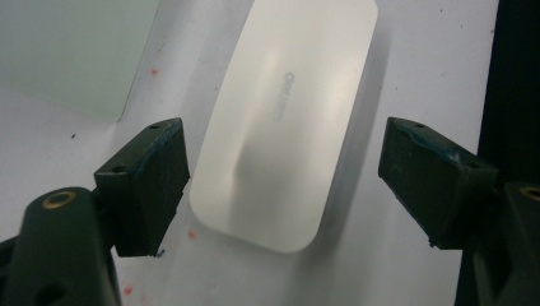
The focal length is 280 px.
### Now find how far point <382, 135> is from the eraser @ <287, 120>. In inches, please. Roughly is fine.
2 inches

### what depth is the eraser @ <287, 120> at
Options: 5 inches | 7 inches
5 inches

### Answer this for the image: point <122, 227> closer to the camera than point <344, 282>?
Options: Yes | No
Yes

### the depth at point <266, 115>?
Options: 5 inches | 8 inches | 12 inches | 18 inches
5 inches

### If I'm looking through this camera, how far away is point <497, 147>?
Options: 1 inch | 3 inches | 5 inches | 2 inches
5 inches

